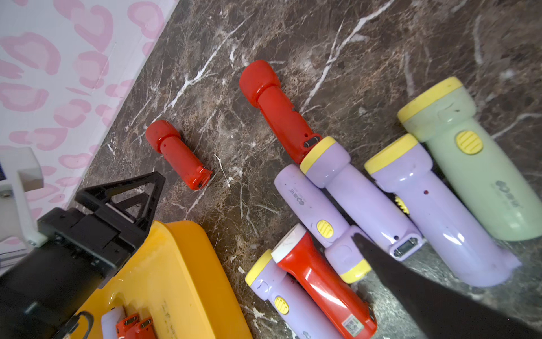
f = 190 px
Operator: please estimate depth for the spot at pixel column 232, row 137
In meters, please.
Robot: About 0.269 meters from the camera.
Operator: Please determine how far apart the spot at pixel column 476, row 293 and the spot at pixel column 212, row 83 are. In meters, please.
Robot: approx 0.363 meters
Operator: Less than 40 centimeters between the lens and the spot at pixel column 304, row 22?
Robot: yes
